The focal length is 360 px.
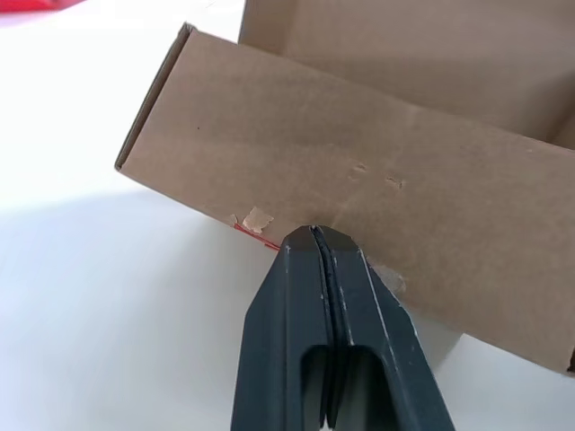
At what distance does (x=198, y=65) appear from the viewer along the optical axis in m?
0.110

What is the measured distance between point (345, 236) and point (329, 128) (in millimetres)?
37

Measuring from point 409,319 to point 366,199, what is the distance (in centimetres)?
4.2

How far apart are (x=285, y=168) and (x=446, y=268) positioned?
51 millimetres

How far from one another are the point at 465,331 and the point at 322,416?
0.158ft

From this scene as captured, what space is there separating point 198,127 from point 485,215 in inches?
3.35

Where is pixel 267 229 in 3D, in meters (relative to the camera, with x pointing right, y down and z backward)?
(-0.006, 0.004, -0.100)

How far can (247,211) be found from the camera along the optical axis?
0.102 metres

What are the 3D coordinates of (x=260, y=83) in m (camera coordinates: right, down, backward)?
(-0.008, -0.041, -0.108)

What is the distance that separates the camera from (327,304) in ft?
0.206

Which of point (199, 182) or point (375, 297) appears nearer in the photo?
point (375, 297)

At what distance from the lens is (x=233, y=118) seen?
0.354ft

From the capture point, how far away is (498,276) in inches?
3.48

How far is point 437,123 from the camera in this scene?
0.098 meters

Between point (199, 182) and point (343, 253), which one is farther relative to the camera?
point (199, 182)

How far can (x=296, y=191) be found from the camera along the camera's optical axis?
100mm

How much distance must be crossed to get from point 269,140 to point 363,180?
30mm

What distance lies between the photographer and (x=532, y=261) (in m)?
0.087

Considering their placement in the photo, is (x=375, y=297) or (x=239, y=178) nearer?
(x=375, y=297)

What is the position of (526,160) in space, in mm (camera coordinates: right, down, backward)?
(62, -15, -91)

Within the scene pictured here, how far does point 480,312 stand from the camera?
0.288 ft
